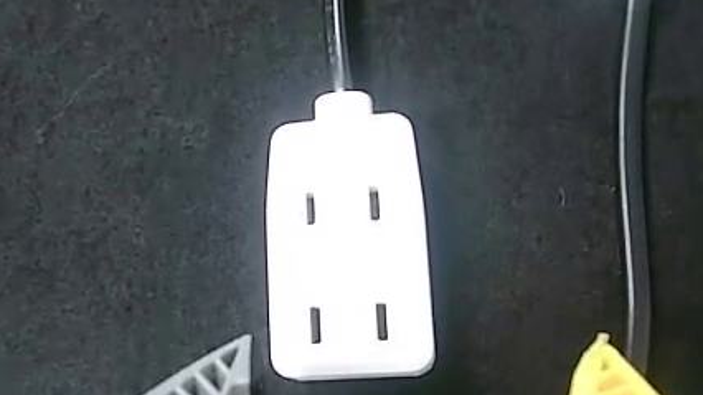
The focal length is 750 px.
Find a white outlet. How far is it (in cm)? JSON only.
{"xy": [350, 299], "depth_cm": 13.3}
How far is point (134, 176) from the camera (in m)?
0.161
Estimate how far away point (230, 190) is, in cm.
15.8
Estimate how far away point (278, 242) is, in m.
0.137
